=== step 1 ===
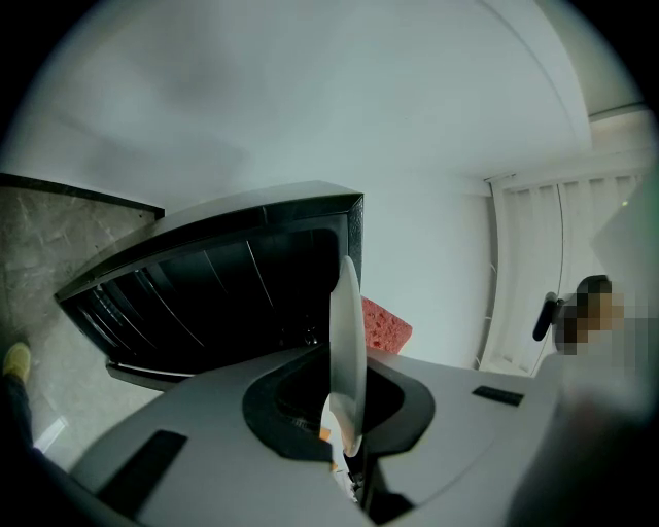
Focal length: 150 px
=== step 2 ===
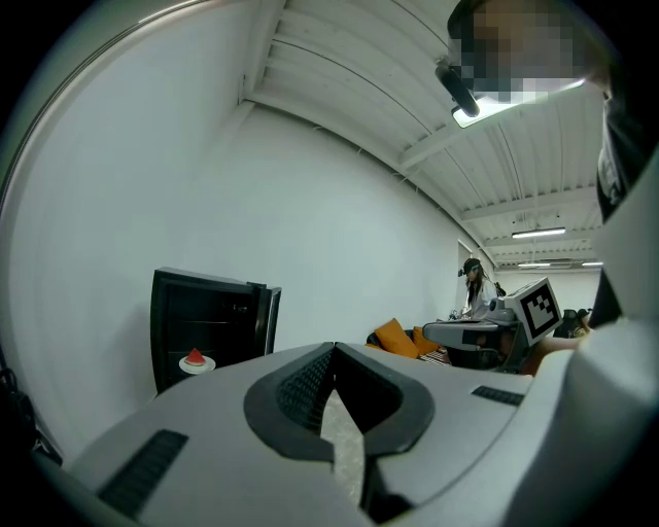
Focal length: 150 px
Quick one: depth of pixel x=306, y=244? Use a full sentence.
Judging by eye, pixel x=306, y=244 is 51.5 in from the camera.

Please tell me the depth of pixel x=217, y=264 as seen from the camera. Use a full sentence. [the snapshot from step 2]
The depth of pixel x=217, y=264 is 38.9 in.

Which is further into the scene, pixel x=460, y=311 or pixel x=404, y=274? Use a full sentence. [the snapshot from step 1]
Ranking pixel x=460, y=311 and pixel x=404, y=274 by depth, the farther comes out as pixel x=460, y=311.

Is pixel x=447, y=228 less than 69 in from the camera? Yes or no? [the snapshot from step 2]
no

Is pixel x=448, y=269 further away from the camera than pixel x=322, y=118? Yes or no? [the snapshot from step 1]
yes

